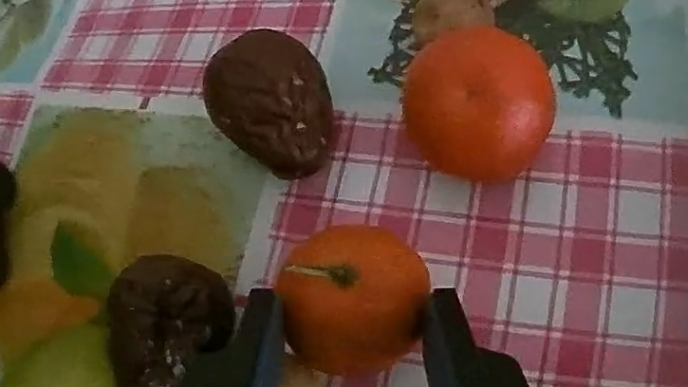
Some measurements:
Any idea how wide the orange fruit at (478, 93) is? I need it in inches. 1.5 in
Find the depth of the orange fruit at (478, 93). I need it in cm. 13.4 cm
